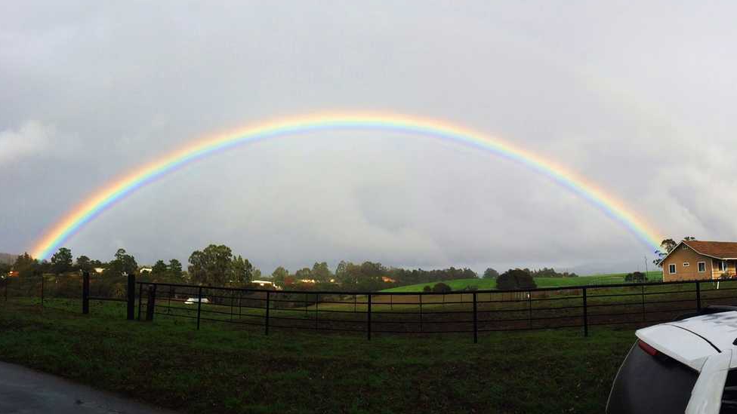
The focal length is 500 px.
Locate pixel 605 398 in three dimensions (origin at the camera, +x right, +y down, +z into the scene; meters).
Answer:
(3.40, 2.76, 7.24)

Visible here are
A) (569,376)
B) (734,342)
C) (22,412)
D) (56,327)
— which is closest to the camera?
(734,342)

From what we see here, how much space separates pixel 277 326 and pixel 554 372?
9681 mm

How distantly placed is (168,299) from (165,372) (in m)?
10.1

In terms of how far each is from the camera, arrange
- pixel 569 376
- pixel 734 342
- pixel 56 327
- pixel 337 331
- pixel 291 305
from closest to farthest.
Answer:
pixel 734 342
pixel 569 376
pixel 56 327
pixel 337 331
pixel 291 305

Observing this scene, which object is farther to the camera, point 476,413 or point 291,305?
point 291,305

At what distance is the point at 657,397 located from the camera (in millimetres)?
2342

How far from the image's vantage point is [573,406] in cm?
699

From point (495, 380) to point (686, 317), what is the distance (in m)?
5.54

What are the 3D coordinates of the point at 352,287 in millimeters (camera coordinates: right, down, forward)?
(-2554, 12685, 78231)

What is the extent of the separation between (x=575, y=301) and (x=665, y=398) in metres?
35.5

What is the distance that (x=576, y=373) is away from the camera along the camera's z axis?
8.44 m

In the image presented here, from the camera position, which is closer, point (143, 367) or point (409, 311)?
point (143, 367)

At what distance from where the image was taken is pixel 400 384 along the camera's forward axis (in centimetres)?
819

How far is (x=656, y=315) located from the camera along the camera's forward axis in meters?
19.4

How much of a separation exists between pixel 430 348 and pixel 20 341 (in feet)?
31.7

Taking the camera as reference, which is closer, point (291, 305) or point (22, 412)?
point (22, 412)

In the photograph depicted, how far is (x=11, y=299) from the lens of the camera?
100.0 ft

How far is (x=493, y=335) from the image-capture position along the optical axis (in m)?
15.6

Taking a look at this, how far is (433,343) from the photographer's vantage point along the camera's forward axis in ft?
45.3

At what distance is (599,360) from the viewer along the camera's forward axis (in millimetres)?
9362

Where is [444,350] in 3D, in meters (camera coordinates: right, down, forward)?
(1.87, 3.55, 12.39)

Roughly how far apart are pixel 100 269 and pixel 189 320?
6786 centimetres
